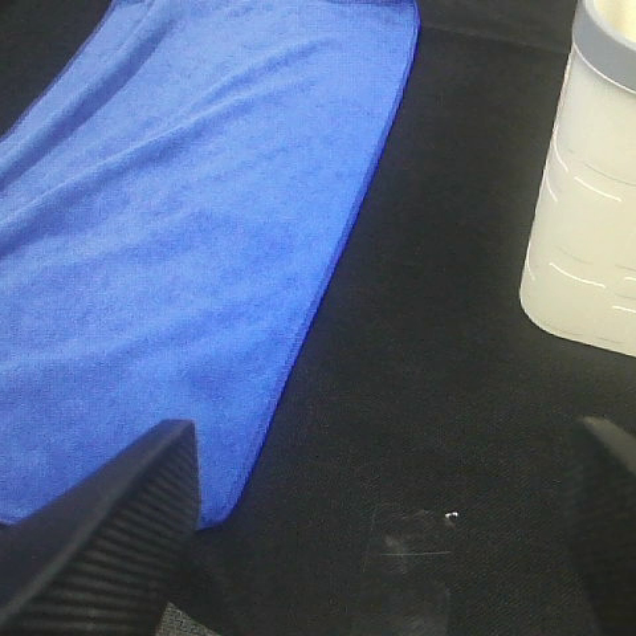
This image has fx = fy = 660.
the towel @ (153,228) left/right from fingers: 6.1 inches left
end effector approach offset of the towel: 14.2 inches
